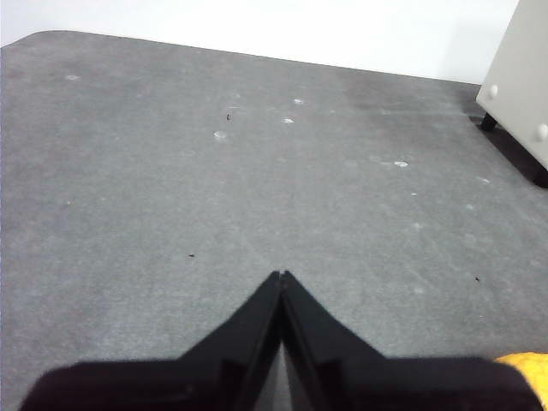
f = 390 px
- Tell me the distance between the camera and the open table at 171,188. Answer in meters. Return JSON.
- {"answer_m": 0.344}
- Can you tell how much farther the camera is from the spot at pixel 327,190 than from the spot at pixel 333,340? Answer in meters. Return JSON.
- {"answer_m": 0.291}
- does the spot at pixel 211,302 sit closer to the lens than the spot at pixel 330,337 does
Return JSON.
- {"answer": false}
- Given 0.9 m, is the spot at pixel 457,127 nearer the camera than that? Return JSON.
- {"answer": true}
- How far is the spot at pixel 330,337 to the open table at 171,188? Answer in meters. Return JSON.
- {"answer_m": 0.283}
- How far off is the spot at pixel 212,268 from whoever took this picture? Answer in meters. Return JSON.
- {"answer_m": 0.276}
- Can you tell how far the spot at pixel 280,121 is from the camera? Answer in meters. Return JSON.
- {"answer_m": 0.490}
